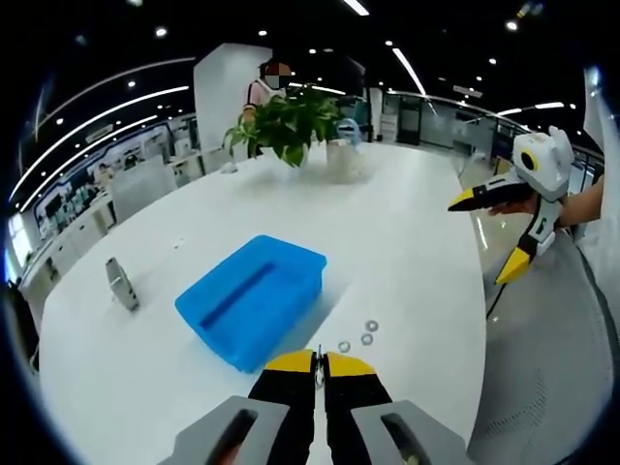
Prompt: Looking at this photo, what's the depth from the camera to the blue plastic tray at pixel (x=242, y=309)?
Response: It's about 25.7 centimetres away.

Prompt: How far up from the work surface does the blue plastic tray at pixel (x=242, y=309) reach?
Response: I'd say 5.0 centimetres.

